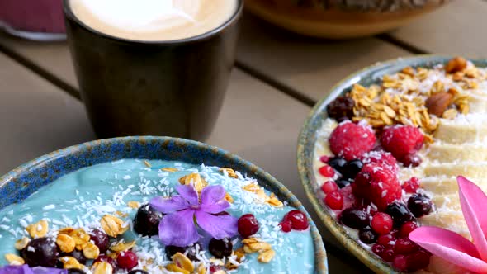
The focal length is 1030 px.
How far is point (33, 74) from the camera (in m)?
0.633
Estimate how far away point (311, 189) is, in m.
0.496
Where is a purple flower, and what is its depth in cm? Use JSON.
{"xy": [194, 215], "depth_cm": 41.9}
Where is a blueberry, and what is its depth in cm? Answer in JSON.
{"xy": [41, 252], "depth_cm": 39.4}
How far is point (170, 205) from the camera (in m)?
0.424
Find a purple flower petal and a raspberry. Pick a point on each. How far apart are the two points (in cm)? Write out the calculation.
Purple flower petal: pixel (217, 224), depth ≈ 41.6 cm
Raspberry: pixel (352, 140), depth ≈ 53.9 cm
Offset across the image ≈ 7.5 cm
Depth offset = 53.9 − 41.6 = 12.3 cm
Total distance = √(offset across the image² + depth offset²) = √(7.5² + 12.3²) = 14.4 cm
